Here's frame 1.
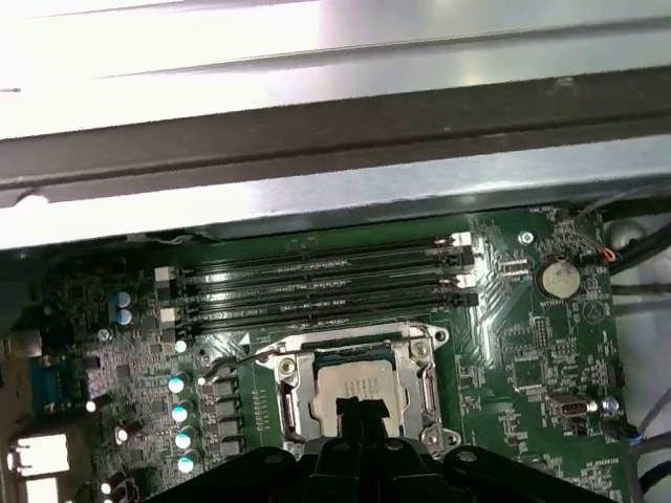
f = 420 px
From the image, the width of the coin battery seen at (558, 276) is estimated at 2.3 centimeters.
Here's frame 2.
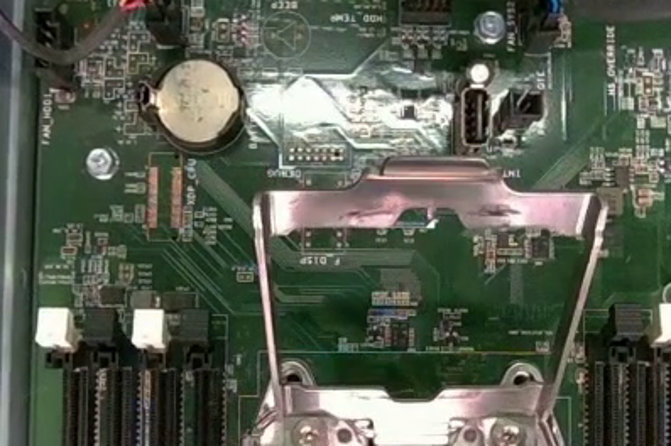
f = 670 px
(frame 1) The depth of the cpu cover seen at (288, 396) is 21.3 centimeters.
